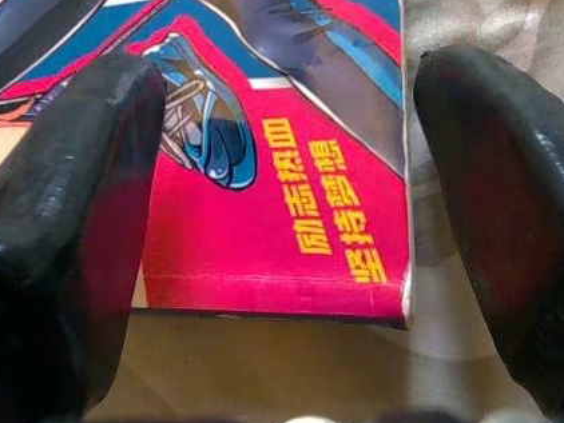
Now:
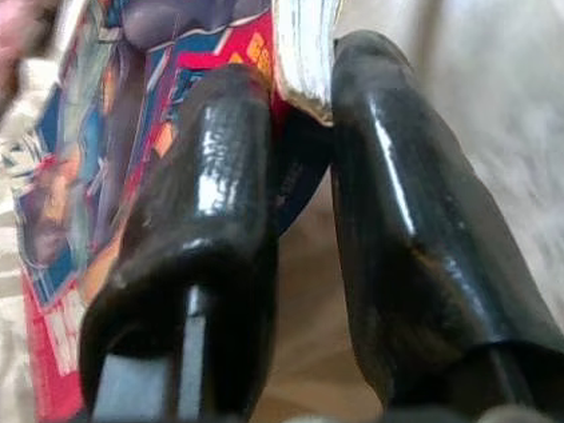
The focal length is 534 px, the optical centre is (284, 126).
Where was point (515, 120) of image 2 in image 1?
out of view
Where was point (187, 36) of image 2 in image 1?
moved
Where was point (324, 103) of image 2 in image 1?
moved
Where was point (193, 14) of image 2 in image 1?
moved
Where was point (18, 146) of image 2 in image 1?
out of view
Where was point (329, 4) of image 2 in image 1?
moved
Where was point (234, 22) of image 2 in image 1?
moved
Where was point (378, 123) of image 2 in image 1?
moved
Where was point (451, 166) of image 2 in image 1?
on the gripper
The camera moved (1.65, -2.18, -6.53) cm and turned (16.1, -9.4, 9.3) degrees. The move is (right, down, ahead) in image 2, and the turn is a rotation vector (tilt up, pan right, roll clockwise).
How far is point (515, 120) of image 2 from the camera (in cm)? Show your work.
Same point in image 1: out of view, so can't triangulate
Depth by eye ~ 16.6 cm
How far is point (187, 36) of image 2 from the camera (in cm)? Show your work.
Same point in image 1: it moved, so can't triangulate
Depth by eye ~ 13.9 cm
